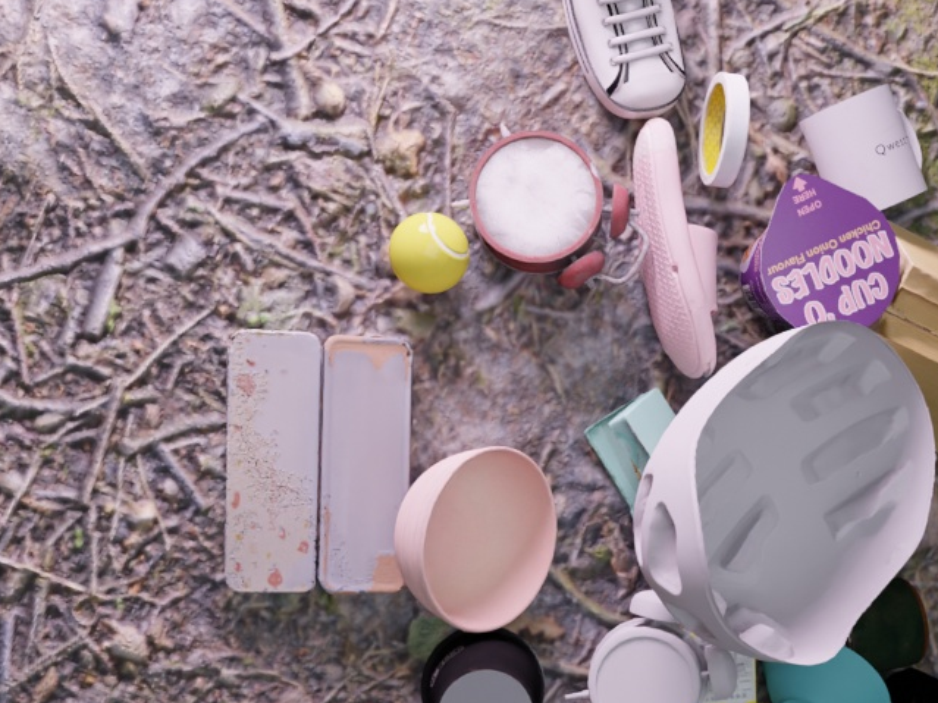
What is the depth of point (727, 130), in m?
1.14
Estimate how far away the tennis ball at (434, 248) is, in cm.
110.4
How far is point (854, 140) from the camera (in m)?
1.15
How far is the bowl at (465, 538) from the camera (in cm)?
110.9
